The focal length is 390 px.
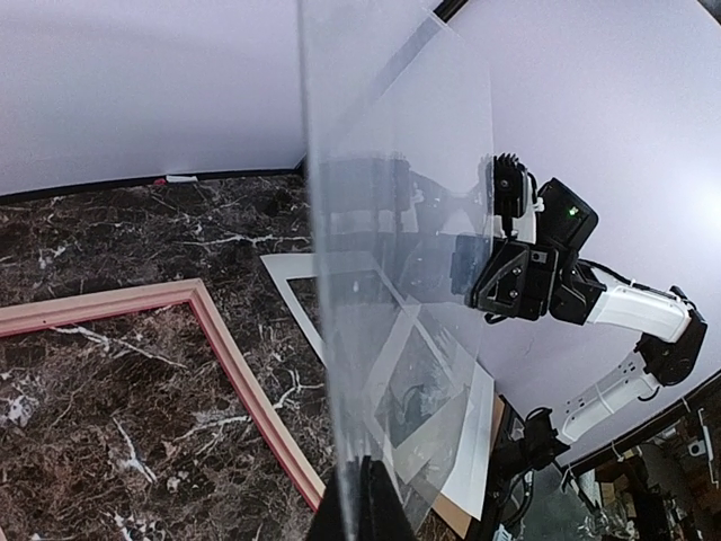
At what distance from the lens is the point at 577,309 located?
0.392 metres

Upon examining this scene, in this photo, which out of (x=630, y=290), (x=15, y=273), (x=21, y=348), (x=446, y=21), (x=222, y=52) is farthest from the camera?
(x=446, y=21)

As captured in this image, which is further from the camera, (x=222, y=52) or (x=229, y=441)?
(x=222, y=52)

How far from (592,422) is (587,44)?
71.1cm

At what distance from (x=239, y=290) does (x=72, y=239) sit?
0.237 meters

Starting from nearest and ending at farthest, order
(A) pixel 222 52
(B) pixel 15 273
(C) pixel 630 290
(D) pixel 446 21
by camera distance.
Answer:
(B) pixel 15 273, (C) pixel 630 290, (A) pixel 222 52, (D) pixel 446 21

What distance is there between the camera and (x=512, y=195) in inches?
12.37

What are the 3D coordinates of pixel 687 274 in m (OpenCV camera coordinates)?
(0.693, 0.005, 0.585)

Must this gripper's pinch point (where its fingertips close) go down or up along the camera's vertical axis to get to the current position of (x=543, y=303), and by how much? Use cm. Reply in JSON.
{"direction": "up", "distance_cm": 2.4}

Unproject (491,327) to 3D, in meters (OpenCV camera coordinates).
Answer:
(0.317, 0.125, 0.826)

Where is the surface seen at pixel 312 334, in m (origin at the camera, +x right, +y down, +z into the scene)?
(-0.056, 0.092, 0.564)

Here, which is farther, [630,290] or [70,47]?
[630,290]

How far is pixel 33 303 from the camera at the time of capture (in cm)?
29.2

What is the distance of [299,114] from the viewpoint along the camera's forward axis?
2.359ft

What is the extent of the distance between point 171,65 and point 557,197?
486 mm

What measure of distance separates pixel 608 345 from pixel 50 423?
36.75 inches

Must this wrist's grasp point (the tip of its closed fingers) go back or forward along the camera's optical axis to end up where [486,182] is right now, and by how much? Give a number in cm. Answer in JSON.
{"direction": "forward", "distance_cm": 20.0}

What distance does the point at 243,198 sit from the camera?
665 mm

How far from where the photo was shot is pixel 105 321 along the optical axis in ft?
1.161

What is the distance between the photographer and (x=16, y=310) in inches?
10.81

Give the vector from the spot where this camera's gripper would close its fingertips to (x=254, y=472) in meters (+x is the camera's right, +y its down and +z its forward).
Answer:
(-0.104, 0.157, 0.269)

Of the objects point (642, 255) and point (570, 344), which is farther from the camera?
point (570, 344)

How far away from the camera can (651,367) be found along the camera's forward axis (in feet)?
1.436

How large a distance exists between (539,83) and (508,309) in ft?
1.939

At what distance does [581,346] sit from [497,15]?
2.411 feet

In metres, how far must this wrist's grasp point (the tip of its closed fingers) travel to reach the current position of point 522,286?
0.280

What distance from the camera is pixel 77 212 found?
0.402 meters
